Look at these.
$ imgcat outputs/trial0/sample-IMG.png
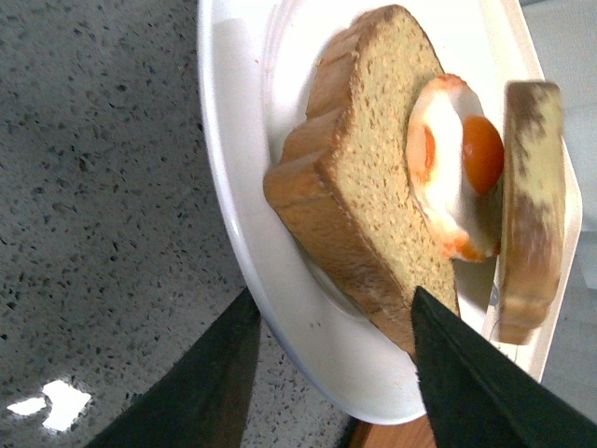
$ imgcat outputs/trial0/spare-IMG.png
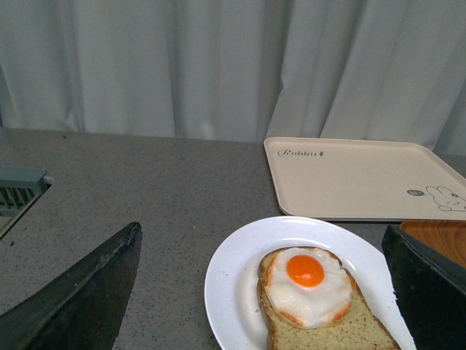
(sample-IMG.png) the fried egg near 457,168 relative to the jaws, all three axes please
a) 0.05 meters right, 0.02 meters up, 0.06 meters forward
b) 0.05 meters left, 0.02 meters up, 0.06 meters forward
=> a) 0.05 meters right, 0.02 meters up, 0.06 meters forward
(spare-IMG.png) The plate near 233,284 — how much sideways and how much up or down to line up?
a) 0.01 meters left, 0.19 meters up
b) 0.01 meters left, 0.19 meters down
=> b) 0.01 meters left, 0.19 meters down
